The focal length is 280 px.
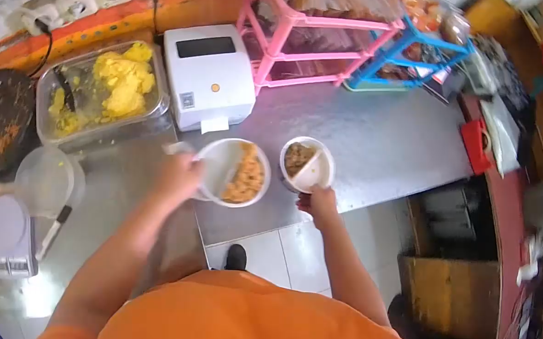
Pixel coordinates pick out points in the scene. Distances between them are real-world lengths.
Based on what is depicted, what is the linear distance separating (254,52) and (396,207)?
1298 millimetres

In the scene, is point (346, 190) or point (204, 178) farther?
point (346, 190)

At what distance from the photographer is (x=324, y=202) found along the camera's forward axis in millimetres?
569

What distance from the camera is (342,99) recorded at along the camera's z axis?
84.6cm

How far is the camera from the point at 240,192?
50.1cm

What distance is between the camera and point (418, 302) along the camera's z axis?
4.673ft

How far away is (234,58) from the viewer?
59.3 centimetres

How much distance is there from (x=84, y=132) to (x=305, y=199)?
51.3cm

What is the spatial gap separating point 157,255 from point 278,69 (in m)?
0.595

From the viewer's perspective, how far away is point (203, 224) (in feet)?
2.095

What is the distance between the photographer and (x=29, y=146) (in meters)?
0.462

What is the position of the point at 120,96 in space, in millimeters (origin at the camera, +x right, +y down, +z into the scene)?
(-310, -167, 529)

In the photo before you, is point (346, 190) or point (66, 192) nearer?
point (66, 192)

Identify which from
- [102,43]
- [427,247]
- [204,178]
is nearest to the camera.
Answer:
[204,178]

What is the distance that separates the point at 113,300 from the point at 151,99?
17.87 inches

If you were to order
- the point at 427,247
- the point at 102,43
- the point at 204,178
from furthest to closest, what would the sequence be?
the point at 427,247 → the point at 102,43 → the point at 204,178

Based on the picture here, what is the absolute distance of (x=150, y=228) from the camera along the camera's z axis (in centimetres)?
39.3

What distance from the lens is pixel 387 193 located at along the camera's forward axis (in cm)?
82.5

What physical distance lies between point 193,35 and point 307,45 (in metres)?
0.261

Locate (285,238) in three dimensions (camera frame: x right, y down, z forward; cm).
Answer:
(7.8, 35.8, 147.5)

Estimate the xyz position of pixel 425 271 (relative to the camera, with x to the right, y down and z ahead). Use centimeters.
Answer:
(93.3, 53.5, 140.3)

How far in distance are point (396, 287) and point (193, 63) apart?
1764mm
